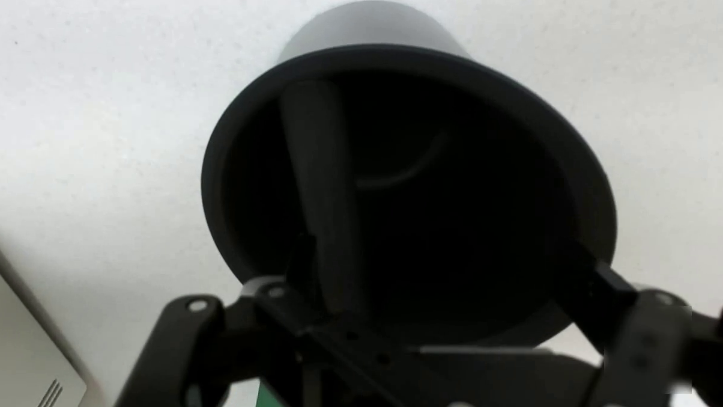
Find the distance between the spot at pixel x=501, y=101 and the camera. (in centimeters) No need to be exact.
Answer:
around 15 centimetres
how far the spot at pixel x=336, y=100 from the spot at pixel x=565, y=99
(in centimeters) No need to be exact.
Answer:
around 23 centimetres
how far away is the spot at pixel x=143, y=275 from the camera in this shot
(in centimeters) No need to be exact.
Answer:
around 42 centimetres
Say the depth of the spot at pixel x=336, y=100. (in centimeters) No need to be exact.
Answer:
around 18 centimetres
